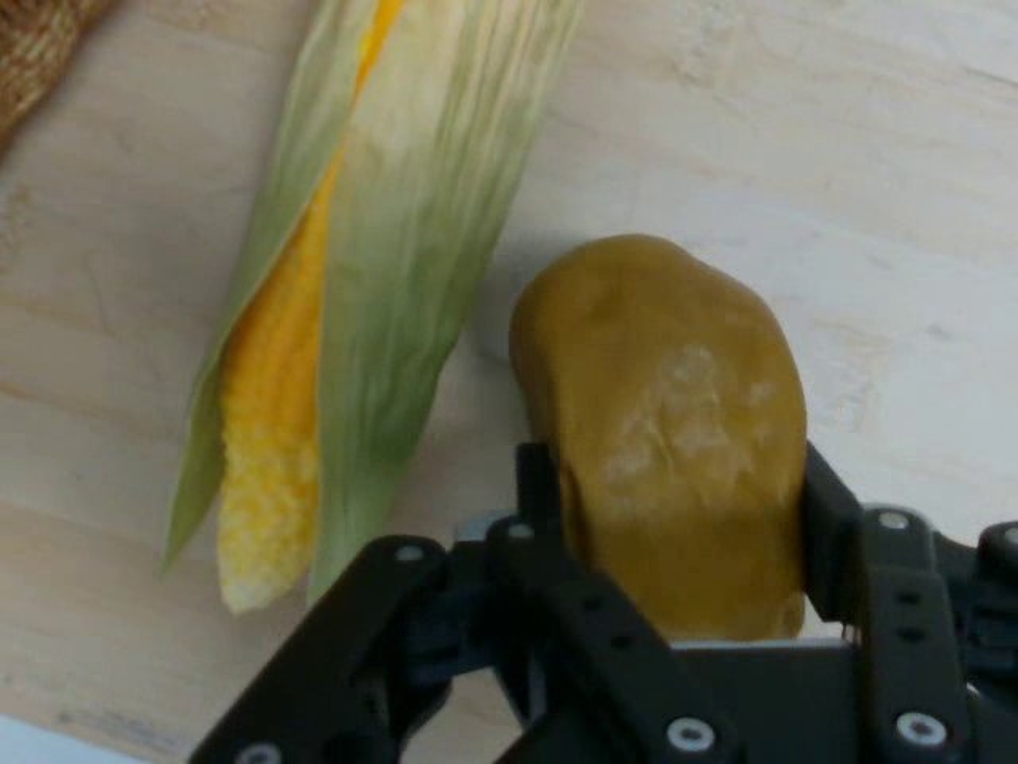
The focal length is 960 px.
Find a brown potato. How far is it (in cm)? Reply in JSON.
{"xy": [676, 430], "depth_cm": 16.5}
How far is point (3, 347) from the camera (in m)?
0.22
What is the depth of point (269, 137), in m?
0.23
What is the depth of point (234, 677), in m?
0.21
